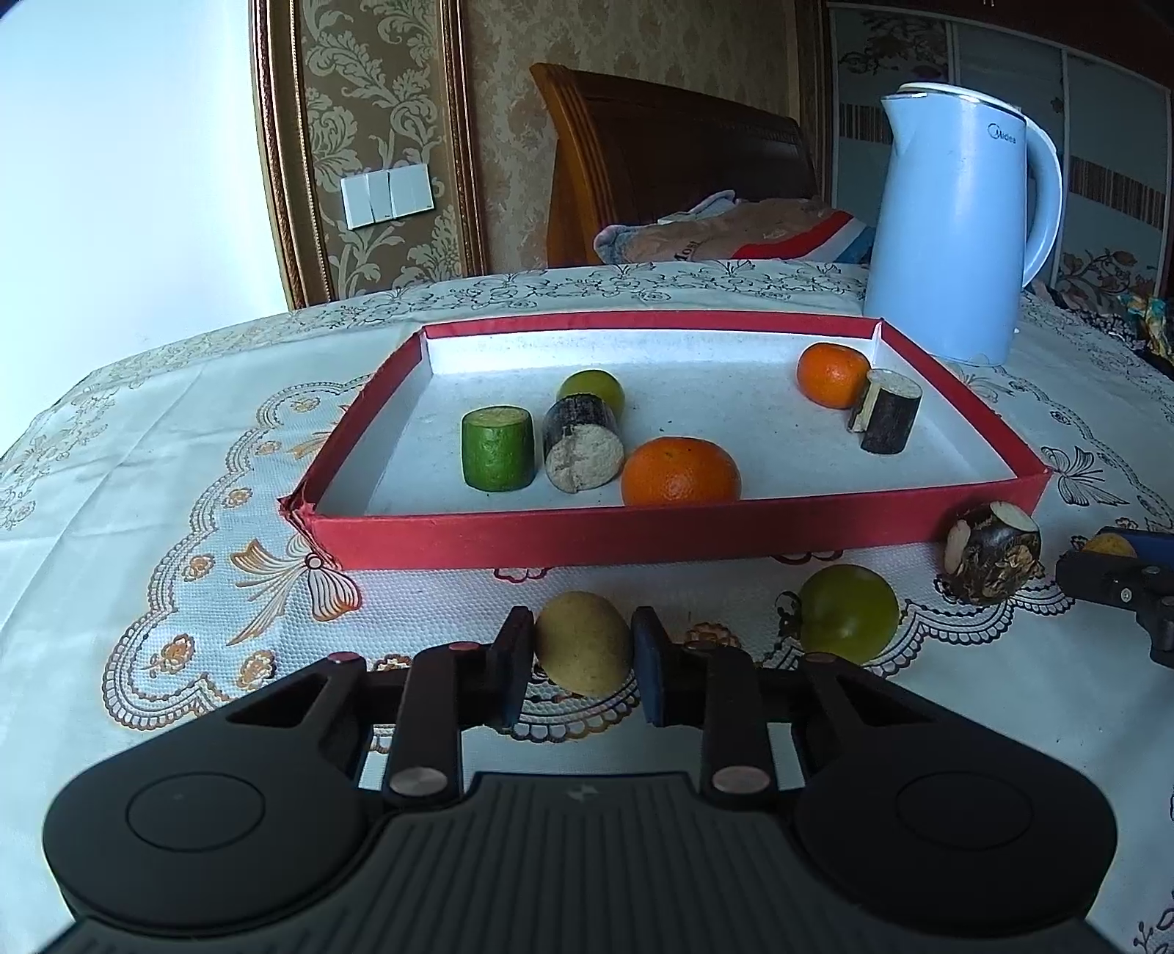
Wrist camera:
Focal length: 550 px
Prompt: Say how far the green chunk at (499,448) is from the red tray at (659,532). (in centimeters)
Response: around 8.0 cm

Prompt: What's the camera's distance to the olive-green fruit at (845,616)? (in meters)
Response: around 0.145 m

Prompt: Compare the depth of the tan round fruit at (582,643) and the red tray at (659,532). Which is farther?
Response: the red tray

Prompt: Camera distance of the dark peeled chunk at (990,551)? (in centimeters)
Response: around 15.3 cm

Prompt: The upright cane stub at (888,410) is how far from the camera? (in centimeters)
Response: around 23.7 cm

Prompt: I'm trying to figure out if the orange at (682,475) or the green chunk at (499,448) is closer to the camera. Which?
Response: the orange

